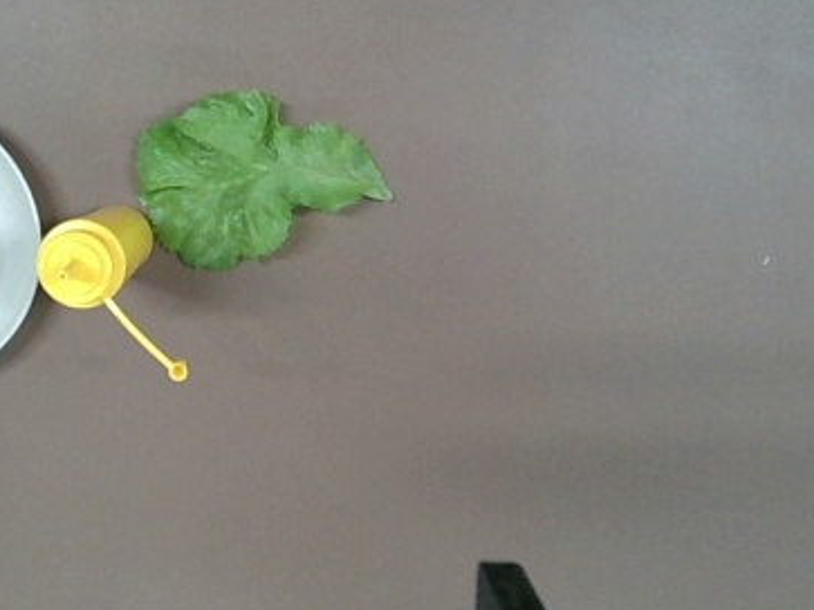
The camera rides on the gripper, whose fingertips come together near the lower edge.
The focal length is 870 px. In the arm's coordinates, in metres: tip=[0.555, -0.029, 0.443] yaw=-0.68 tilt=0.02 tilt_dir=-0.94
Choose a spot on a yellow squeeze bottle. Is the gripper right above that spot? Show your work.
Yellow squeeze bottle: at (90, 252)
Spot straight below the gripper: (257, 275)
Gap right in the image ≈ -0.085 m
Gap up in the image ≈ 0.033 m
Image right, in the arm's axes = (cos(yaw), sin(yaw)) = (cos(-0.68), sin(-0.68)) = (0.778, -0.629)
Image up, in the arm's axes = (-sin(yaw), cos(yaw)) = (0.629, 0.778)
Move = gap right × image right + gap up × image up = -0.085 × (0.778, -0.629) + 0.033 × (0.629, 0.778) = (-0.045, 0.079) m
Target = tip + move = (0.555, -0.029) + (-0.045, 0.079) = (0.510, 0.050) m
Length of the move = √((-0.045)² + 0.079²) = 0.091 m
Lined up (within 0.02 m)? 0.091 ≥ 0.02, so no
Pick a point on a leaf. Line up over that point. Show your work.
Leaf: at (225, 171)
Spot straight below the gripper: (257, 275)
Gap right in the image ≈ -0.020 m
Gap up in the image ≈ 0.073 m
Image right, in the arm's axes = (cos(yaw), sin(yaw)) = (cos(-0.68), sin(-0.68)) = (0.778, -0.629)
Image up, in the arm's axes = (-sin(yaw), cos(yaw)) = (0.629, 0.778)
Move = gap right × image right + gap up × image up = -0.020 × (0.778, -0.629) + 0.073 × (0.629, 0.778) = (0.030, 0.069) m
Target = tip + move = (0.555, -0.029) + (0.030, 0.069) = (0.585, 0.040) m
Length of the move = √(0.030² + 0.069²) = 0.075 m
Lined up already (within 0.02 m)? 0.075 ≥ 0.02, so no
